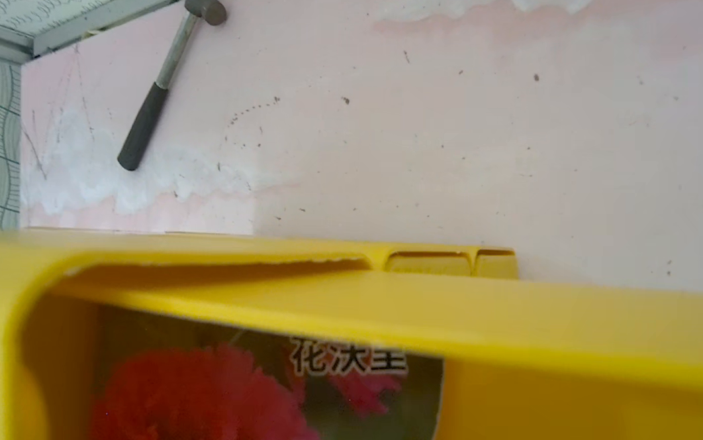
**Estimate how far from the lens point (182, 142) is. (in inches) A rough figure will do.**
Approx. 15 in

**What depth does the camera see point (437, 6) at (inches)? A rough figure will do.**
Approx. 11 in

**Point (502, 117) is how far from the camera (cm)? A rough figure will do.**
Approx. 24 cm

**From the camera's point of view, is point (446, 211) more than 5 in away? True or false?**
True

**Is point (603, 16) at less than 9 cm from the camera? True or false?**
False

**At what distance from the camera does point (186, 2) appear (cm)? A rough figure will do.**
Approx. 38 cm

